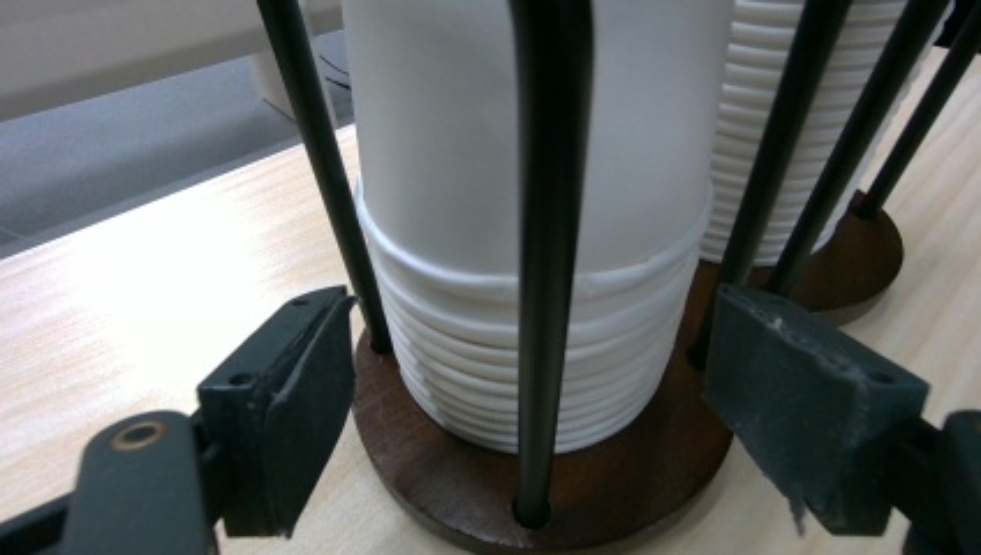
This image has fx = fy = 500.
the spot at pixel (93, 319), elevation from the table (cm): 0.0
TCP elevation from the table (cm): 4.3
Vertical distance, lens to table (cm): 12.4
